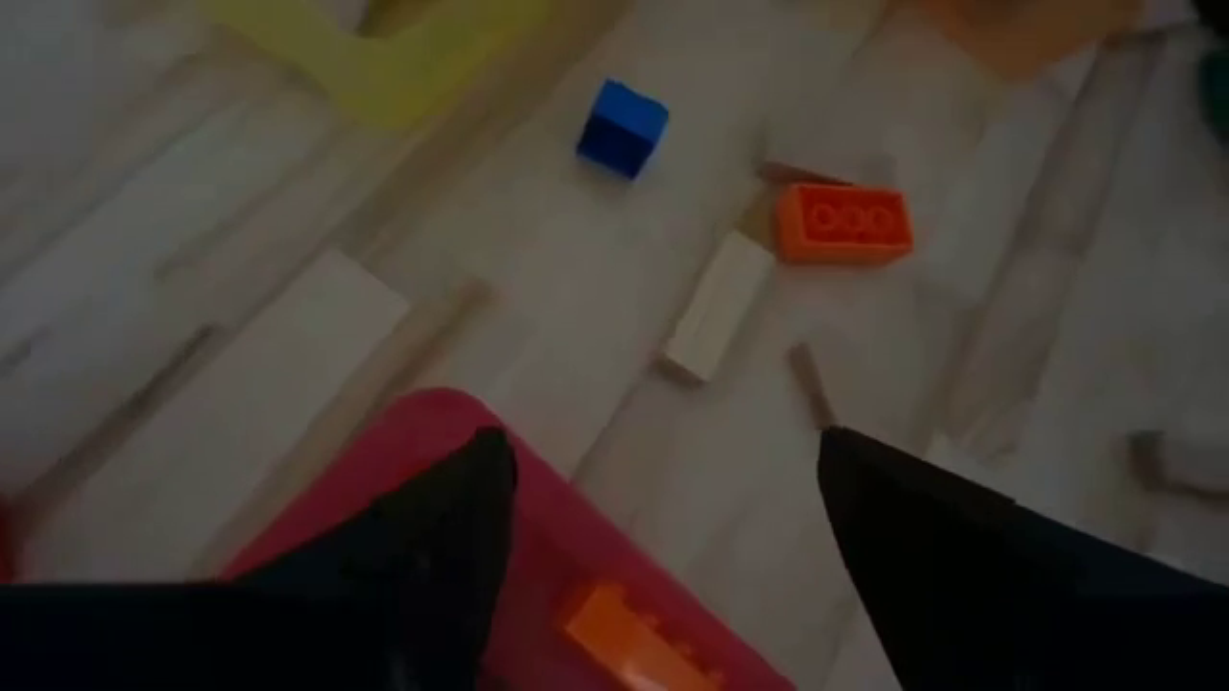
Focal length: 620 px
> What's the minimum gripper opening that fits around the small blue cube? Answer in a sentence.
I'd estimate 32 mm.
> Judging from the image, how far is the small blue cube at [623, 127] from the orange two-stud brick at [842, 221]? Tell me briefly.
Just about 115 mm.
> What's the distance to the tan block from the camera position? Answer in a sentence.
I'd say 278 mm.
